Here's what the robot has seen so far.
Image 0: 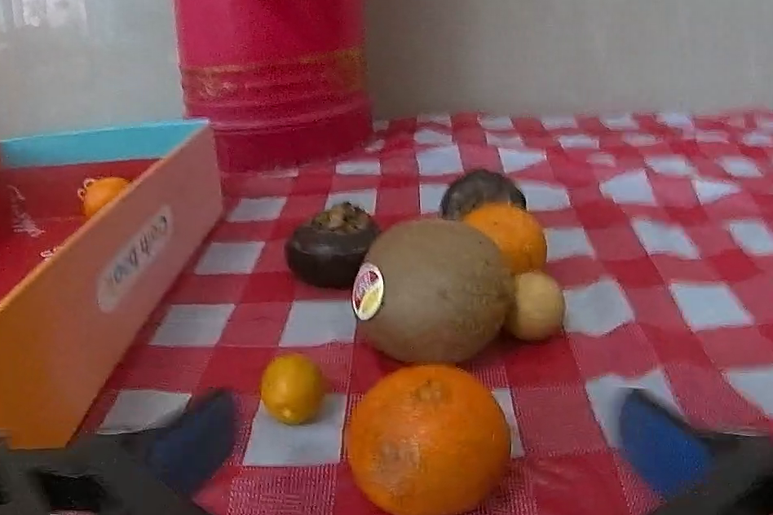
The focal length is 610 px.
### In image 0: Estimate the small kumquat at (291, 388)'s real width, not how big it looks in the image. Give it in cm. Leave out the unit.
2.1

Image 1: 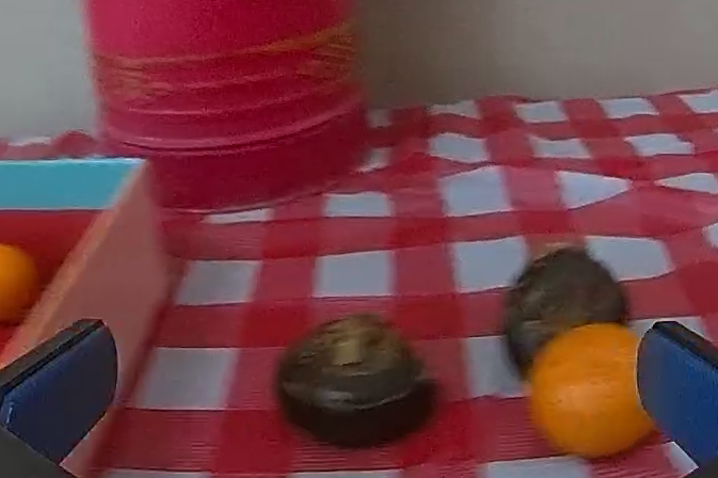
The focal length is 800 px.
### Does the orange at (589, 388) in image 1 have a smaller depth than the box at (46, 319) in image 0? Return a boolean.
False

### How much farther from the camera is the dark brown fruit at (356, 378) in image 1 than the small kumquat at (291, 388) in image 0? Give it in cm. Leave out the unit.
4.1

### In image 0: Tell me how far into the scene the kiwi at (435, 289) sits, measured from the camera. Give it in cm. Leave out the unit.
19.4

